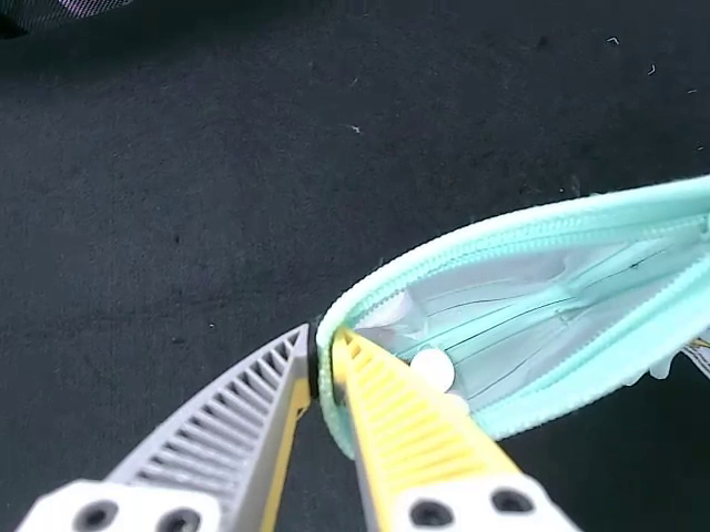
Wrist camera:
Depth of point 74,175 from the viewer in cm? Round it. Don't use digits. thirty-four centimetres
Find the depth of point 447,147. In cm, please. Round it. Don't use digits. thirty-one centimetres
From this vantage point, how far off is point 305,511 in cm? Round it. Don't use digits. twenty-nine centimetres
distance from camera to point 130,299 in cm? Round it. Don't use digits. thirty-two centimetres
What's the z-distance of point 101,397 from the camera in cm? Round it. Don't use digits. thirty-one centimetres
